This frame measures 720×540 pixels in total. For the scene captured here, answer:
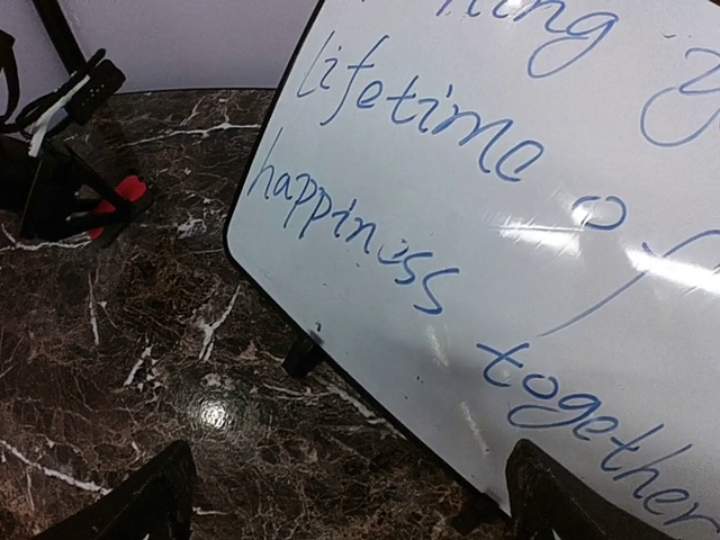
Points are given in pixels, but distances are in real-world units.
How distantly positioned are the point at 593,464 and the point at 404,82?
23.0 cm

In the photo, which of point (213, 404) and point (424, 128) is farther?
point (213, 404)

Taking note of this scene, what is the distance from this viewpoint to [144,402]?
10.17 inches

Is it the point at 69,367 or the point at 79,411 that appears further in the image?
the point at 69,367

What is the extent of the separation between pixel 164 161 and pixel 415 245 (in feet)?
1.149

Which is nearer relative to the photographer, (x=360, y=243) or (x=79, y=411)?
(x=360, y=243)

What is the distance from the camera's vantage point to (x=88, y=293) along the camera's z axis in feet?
1.045

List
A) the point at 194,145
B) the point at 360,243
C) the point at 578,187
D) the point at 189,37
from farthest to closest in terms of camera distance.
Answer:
the point at 189,37
the point at 194,145
the point at 360,243
the point at 578,187

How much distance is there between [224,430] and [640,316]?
260 millimetres

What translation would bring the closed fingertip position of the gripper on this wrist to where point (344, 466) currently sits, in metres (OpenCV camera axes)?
(-0.004, 0.075, 0.136)

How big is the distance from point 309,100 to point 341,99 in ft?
0.090

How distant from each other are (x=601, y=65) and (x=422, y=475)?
254 millimetres

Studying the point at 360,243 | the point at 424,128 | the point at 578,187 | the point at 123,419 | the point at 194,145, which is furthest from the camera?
the point at 194,145

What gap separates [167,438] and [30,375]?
0.575ft

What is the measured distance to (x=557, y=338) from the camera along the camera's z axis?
164 millimetres

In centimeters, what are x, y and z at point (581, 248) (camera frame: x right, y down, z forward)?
(10.5, -1.1, 15.4)

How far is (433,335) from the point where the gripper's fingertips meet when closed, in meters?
0.119

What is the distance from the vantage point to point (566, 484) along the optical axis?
0.067 meters

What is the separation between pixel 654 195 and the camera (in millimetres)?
131

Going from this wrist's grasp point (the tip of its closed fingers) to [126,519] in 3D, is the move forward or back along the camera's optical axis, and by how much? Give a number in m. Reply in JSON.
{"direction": "back", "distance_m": 0.036}

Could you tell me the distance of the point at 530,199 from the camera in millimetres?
167

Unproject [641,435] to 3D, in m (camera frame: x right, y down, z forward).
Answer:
(0.140, 0.079, 0.137)

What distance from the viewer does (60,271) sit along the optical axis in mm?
336

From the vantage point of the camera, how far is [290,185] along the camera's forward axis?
258 mm

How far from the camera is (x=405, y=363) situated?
0.703ft

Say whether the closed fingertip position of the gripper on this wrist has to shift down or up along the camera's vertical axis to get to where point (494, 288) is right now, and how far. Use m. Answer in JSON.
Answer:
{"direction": "up", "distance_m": 0.043}

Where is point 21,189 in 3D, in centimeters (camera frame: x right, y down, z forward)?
(-24.0, -6.0, 20.7)
